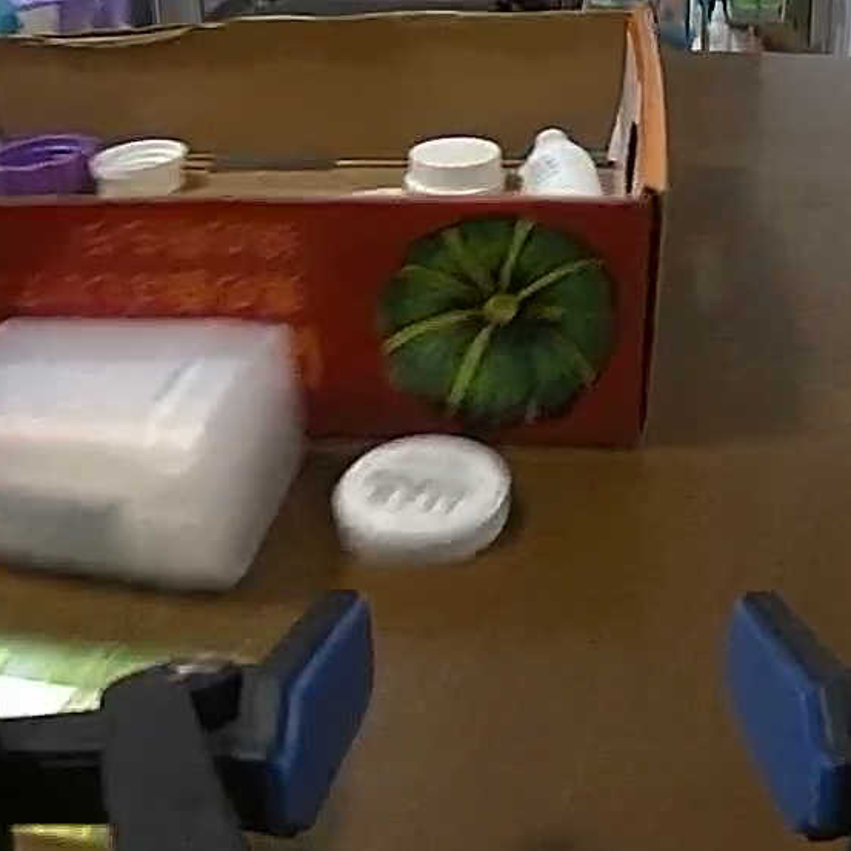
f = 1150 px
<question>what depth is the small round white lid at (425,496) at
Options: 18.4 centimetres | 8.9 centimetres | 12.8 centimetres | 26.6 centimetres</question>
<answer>26.6 centimetres</answer>
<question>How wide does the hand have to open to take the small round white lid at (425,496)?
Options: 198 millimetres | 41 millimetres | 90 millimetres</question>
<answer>41 millimetres</answer>
